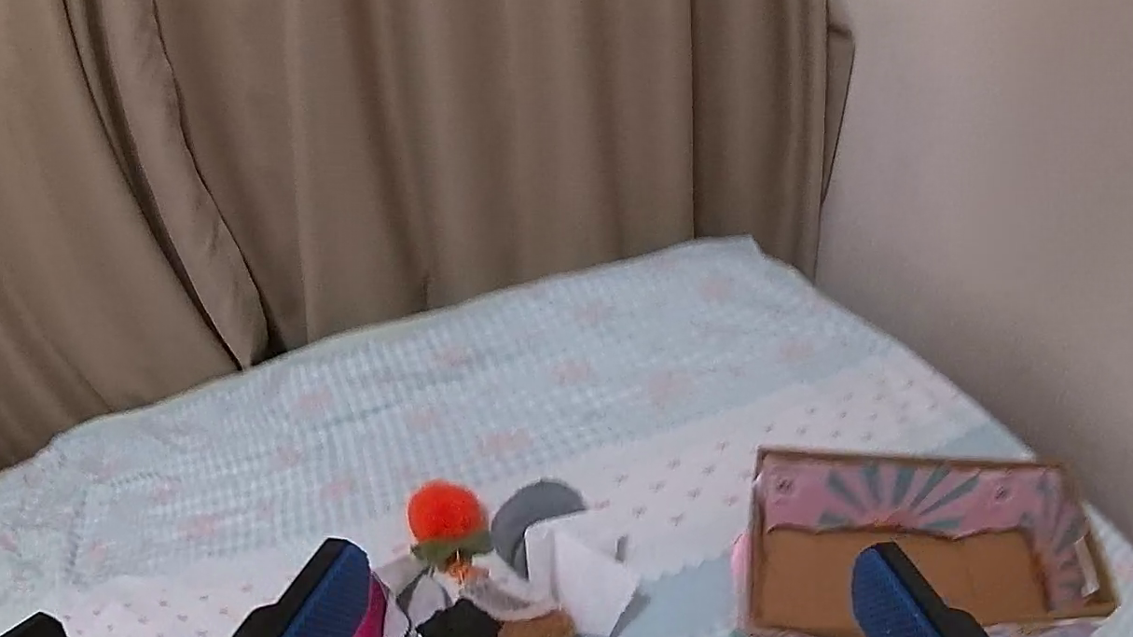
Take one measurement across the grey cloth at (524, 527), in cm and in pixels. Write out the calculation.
Actual span ≈ 8.9 cm
Edges: (500, 555), (564, 483)
Span in the image = √((564 − 500)² + (555 − 483)²) = 96 px
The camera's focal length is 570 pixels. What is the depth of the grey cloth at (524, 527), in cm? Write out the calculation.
Depth = focal length × actual span / span in the image = 570 × 8.9 / 96 = 52.8 cm
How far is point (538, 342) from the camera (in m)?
0.762
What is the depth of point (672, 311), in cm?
80.0
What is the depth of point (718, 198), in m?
1.024
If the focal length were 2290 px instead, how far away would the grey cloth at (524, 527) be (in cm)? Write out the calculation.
Depth = focal length × actual span / span in the image = 2290 × 8.9 / 96 = 212.3 cm
